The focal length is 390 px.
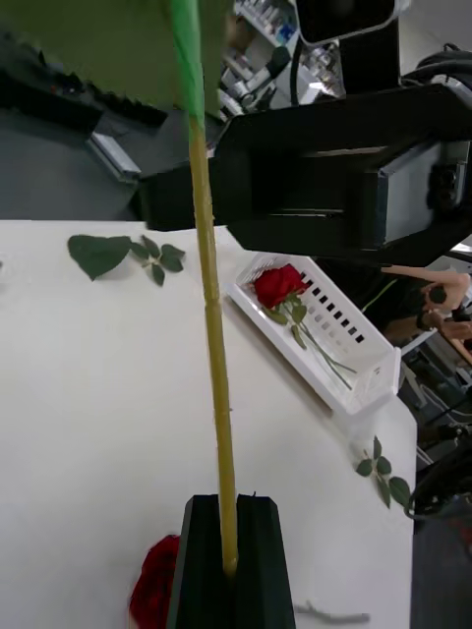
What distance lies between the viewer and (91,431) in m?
0.378

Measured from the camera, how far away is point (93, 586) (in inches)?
11.50

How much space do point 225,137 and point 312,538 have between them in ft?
1.570

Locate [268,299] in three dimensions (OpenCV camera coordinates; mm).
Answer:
(72, -32, 798)

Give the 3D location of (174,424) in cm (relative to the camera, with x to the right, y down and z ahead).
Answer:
(-7.0, 12.9, 45.4)

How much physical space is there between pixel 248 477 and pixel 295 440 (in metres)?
0.140

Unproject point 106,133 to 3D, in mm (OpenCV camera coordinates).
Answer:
(-986, -1410, 2967)

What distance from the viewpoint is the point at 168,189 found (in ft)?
0.509

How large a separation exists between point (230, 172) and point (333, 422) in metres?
0.621

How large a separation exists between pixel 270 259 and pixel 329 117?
67.0cm

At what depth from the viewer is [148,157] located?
3.195 meters

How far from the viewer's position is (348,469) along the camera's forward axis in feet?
2.091

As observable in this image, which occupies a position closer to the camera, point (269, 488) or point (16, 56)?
point (269, 488)

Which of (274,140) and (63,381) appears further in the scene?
(63,381)

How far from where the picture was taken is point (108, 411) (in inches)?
16.00

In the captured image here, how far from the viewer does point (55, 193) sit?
202.7 centimetres

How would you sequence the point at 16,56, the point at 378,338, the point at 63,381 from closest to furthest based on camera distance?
1. the point at 63,381
2. the point at 378,338
3. the point at 16,56

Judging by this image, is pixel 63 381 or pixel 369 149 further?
pixel 63 381

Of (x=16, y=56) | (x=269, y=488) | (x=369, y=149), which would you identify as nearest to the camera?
(x=369, y=149)

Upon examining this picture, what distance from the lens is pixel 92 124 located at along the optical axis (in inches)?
104.12

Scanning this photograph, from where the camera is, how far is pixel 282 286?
0.793m

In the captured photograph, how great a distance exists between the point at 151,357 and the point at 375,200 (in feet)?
1.391

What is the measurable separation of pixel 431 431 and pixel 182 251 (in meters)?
0.902
